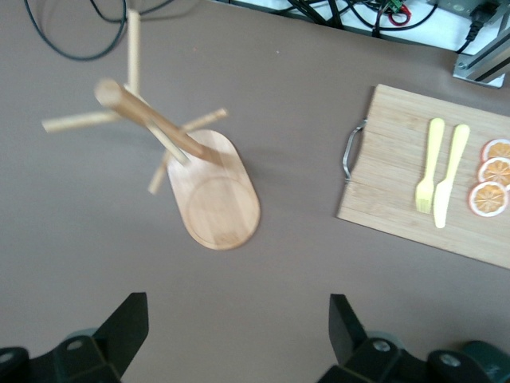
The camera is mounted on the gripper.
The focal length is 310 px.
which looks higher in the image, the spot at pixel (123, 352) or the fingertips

the fingertips

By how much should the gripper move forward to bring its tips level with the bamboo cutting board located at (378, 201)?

14.0 in

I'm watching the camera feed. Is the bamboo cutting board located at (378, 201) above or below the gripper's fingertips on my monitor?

above

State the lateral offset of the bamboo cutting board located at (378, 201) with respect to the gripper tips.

right: 8.3 in

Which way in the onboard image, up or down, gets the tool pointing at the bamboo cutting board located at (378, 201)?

up

